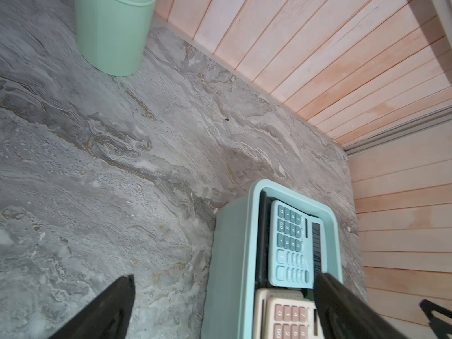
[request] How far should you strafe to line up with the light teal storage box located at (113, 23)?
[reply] Left by 15.3 cm.
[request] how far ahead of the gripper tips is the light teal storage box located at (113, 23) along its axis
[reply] Approximately 25.9 cm.
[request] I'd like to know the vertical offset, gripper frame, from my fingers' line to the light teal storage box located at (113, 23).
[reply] Up by 14.4 cm.
